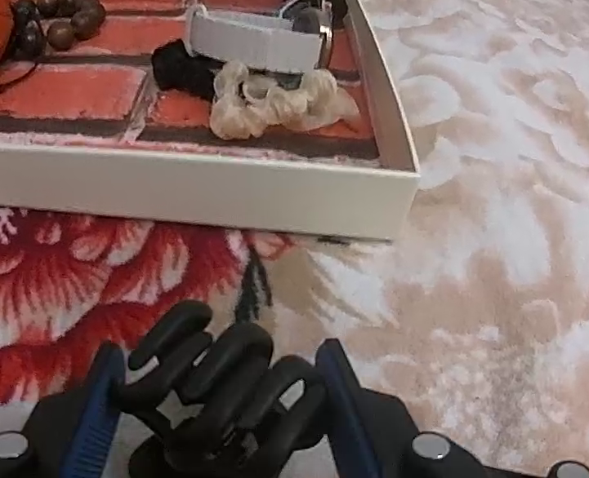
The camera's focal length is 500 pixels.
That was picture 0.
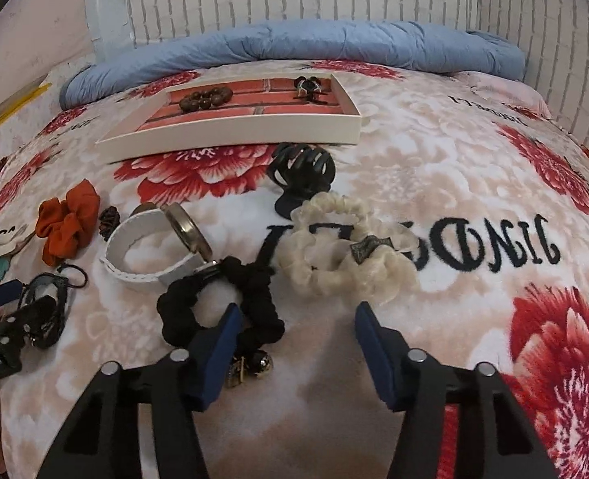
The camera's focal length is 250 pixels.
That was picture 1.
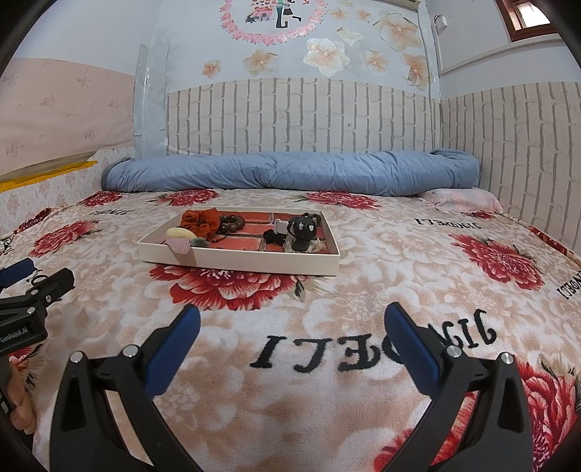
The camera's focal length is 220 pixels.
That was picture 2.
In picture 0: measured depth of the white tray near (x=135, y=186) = 0.18 m.
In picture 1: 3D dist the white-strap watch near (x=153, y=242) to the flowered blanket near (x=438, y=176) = 0.25 m.
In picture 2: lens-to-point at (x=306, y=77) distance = 1.08 m.
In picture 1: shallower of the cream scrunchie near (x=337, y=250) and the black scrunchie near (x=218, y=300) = The black scrunchie.
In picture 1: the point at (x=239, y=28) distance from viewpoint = 0.63 m.
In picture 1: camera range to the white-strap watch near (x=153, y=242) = 0.17 m.
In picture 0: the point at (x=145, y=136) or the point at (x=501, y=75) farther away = The point at (x=501, y=75).
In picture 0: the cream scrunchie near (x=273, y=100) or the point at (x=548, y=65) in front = The cream scrunchie near (x=273, y=100).
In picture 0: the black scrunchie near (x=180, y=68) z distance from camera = 0.25 m.
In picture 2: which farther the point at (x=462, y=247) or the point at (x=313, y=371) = The point at (x=462, y=247).
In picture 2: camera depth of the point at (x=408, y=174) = 0.83 m.
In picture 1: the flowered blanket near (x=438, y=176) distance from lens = 0.21 m.
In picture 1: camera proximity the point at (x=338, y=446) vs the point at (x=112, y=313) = The point at (x=338, y=446).
